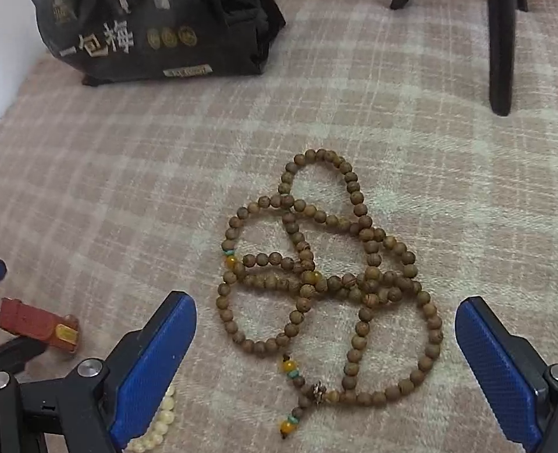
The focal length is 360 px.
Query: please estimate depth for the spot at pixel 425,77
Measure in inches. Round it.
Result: About 8 inches
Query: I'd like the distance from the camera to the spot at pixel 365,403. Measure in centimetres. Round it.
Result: About 14 centimetres
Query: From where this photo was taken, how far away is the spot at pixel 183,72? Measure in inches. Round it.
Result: About 10 inches
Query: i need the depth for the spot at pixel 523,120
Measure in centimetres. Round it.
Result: About 17 centimetres
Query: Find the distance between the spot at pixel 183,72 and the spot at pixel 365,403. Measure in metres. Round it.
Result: About 0.26 metres
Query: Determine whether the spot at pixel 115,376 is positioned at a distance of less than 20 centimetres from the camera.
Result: Yep
